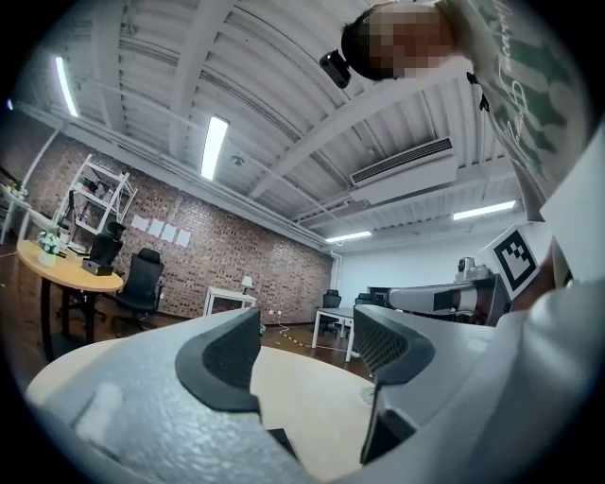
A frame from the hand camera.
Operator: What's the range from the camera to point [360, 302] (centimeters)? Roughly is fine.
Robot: 351 cm.
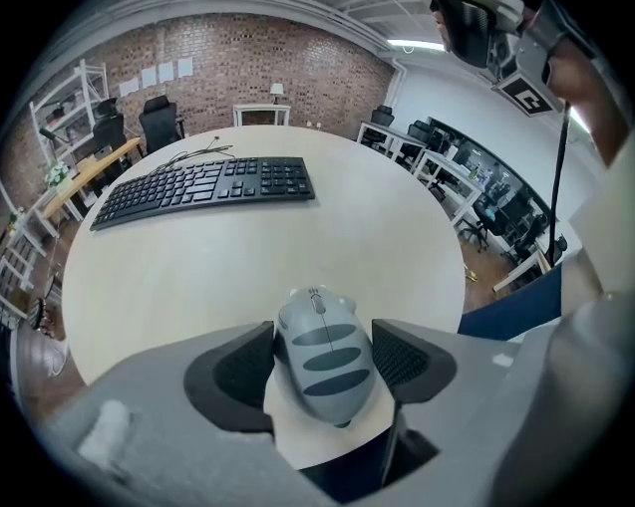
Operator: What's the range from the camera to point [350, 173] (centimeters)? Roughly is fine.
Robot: 33 cm.
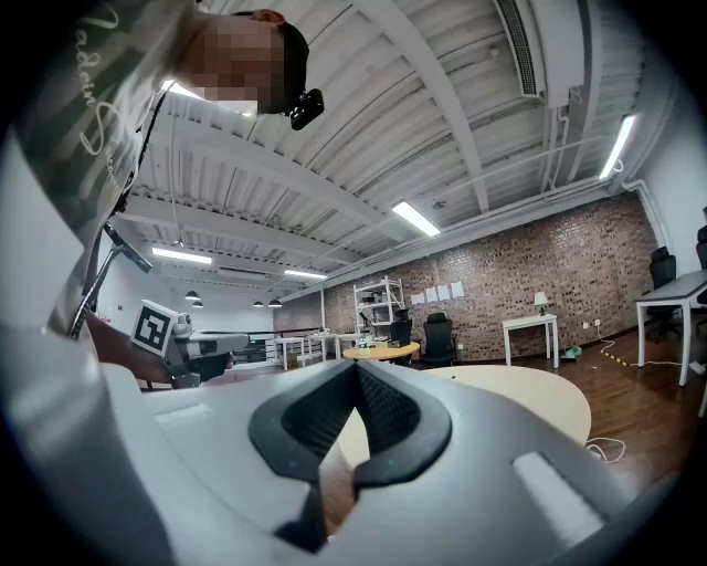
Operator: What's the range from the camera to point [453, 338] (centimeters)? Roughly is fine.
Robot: 225 cm.
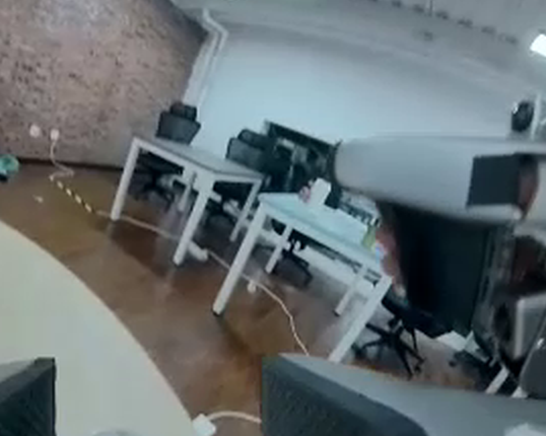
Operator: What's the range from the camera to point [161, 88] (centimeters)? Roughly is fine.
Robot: 372 cm.
